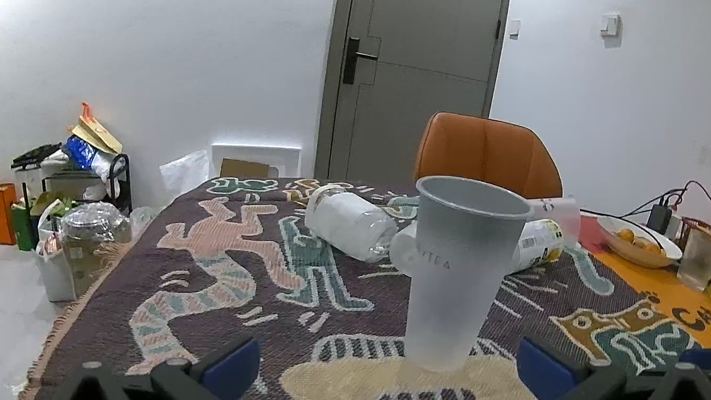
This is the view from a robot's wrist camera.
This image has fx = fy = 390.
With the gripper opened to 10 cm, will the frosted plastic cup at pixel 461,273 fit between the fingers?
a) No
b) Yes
b
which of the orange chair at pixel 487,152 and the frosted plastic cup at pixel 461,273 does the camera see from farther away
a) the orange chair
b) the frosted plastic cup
a
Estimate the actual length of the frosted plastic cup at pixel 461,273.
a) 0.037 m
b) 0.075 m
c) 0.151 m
c
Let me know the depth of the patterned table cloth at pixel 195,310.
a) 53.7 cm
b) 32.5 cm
b
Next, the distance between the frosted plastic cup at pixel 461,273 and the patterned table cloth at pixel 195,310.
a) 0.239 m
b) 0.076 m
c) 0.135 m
a
